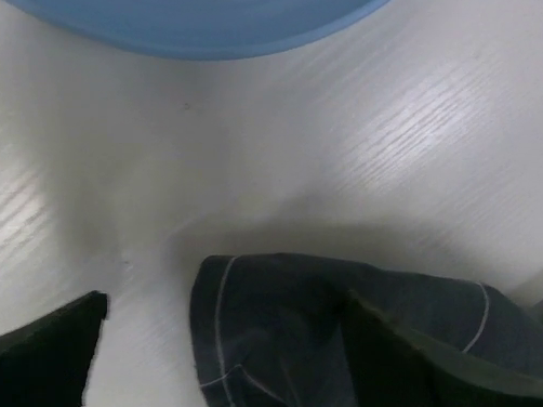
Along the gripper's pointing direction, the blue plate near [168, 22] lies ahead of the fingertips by 5.4 centimetres.
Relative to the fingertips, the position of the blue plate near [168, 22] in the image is higher.
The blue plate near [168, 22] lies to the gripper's left.
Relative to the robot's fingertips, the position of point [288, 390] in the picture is lower.
